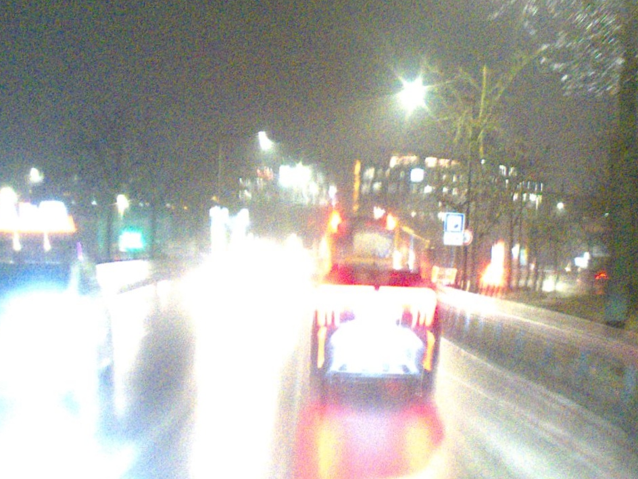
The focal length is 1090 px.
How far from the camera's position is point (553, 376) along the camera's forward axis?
48.0 ft

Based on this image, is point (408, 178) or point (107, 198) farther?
point (107, 198)

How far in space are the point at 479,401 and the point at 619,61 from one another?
185 inches

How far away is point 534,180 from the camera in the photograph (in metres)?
27.8

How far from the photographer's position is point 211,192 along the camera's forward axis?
6448cm

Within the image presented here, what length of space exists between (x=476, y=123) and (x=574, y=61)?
40.0 ft

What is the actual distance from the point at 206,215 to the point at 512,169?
37.9 meters

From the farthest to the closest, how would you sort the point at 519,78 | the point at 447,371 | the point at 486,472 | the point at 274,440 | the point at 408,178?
the point at 408,178
the point at 519,78
the point at 447,371
the point at 274,440
the point at 486,472

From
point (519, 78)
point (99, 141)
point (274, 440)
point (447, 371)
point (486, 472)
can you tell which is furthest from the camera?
point (99, 141)

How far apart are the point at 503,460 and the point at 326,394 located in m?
4.91

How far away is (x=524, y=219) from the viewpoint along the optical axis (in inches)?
2436

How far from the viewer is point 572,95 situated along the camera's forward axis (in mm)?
14967

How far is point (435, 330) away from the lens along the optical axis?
13465mm

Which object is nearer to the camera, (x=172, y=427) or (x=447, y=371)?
(x=172, y=427)

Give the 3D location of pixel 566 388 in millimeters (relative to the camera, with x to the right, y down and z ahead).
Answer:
(3124, 1787, 13616)

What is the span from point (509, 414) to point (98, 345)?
210 inches

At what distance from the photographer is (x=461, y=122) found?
25585mm

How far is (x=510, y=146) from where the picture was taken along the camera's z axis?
26996 millimetres

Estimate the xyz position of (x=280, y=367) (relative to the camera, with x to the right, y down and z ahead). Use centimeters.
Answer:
(-48, 151, 1357)

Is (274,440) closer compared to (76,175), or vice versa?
(274,440)

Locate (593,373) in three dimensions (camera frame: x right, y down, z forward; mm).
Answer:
(3753, 1741, 14695)

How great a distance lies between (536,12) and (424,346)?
530 centimetres

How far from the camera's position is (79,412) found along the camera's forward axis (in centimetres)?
1316
